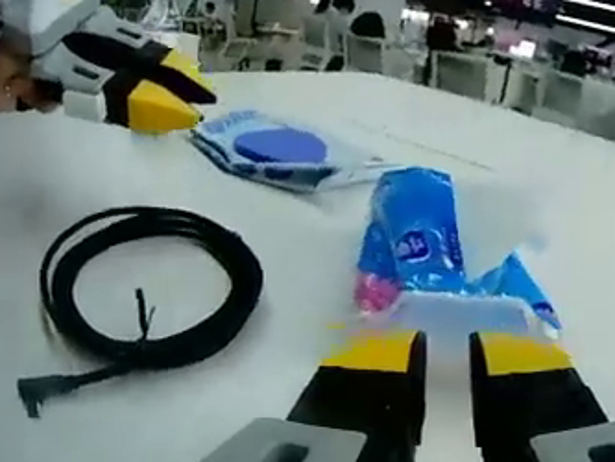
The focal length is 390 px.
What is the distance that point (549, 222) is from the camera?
1.074ft

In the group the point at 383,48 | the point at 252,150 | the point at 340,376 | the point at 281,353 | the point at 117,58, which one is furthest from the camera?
the point at 383,48

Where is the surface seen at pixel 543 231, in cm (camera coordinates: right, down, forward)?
(21.0, 0.7, 30.9)

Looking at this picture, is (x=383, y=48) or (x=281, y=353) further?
(x=383, y=48)

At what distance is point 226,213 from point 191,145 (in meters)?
0.165

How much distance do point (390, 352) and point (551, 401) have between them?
43mm

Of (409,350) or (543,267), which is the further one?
(543,267)

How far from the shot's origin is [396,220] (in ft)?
0.638

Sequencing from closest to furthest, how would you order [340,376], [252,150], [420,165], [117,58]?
[340,376] < [117,58] < [252,150] < [420,165]

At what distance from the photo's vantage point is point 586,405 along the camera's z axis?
62mm

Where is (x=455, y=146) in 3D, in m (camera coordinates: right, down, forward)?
(0.214, -0.122, 0.535)

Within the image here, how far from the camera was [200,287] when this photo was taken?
228 mm

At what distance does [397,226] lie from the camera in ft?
0.628

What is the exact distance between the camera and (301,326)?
0.683 feet

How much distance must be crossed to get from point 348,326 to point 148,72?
21.0 centimetres

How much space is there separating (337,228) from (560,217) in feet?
0.760

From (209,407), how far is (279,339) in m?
0.055

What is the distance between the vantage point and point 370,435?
7.0 centimetres

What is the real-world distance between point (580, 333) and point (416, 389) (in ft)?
0.574

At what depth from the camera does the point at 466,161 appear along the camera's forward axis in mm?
477

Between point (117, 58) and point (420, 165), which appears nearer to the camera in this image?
point (117, 58)

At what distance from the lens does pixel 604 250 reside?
10.96 inches

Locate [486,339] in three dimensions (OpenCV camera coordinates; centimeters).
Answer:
(4.8, 3.3, 10.1)
